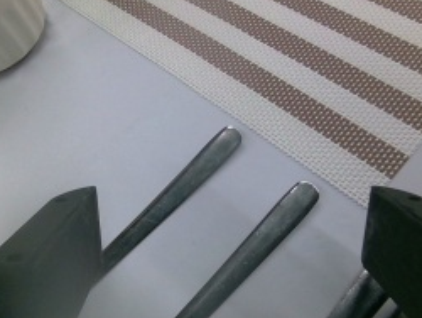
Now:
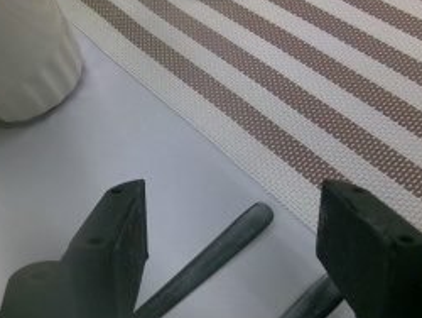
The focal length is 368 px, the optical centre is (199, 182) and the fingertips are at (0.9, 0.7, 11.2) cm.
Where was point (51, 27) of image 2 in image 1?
out of view
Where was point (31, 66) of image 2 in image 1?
out of view
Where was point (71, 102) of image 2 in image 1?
[37, 55]
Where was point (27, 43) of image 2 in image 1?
out of view
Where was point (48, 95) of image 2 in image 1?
[10, 48]
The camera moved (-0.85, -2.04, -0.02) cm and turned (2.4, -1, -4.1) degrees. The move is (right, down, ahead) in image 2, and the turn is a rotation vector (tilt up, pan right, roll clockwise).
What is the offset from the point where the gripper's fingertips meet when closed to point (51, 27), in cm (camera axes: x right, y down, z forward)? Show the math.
Match in image 1: out of view, so can't triangulate
Depth by eye ≈ 15.9 cm
Right of the camera = (x - centre x) × depth / focal length = (51 - 199) × 15.9 / 368 = -6.4 cm
Down from the camera = (y - centre y) × depth / focal length = (27 - 182) × 15.9 / 368 = -6.7 cm
From the fingertips = (right, down, depth) - fingertips = (-6.4, -6.7, 15.9) - (0.9, 0.7, 11.2) = (-7.3, -7.4, 4.7) cm
Between the fingers? no
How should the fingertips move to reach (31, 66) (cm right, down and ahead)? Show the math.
Match in image 1: out of view, so can't triangulate
Depth by eye ≈ 15.9 cm
Right of the camera ≈ -7.4 cm
Down from the camera ≈ -5.1 cm
From the fingertips = (right, down, depth) - fingertips = (-7.4, -5.1, 15.9) - (0.9, 0.7, 11.2) = (-8.3, -5.8, 4.7) cm
Between the fingers? no
